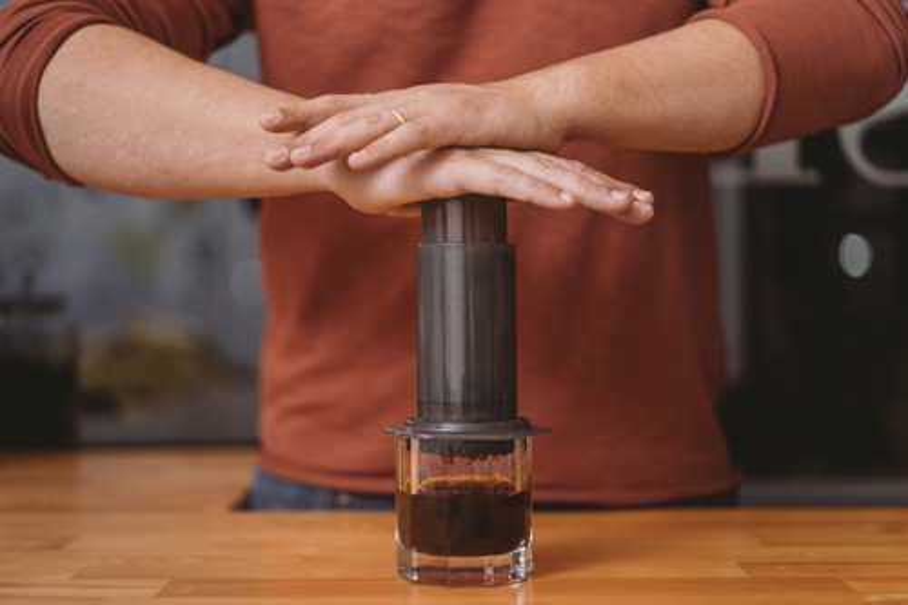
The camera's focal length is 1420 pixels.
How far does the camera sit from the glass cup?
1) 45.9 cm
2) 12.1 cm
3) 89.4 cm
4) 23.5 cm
3
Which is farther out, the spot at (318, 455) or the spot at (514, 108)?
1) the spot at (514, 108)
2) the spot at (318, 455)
2
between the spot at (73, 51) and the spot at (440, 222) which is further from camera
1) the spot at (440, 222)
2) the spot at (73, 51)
2
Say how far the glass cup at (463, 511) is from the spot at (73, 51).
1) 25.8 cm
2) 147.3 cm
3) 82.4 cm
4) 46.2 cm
4
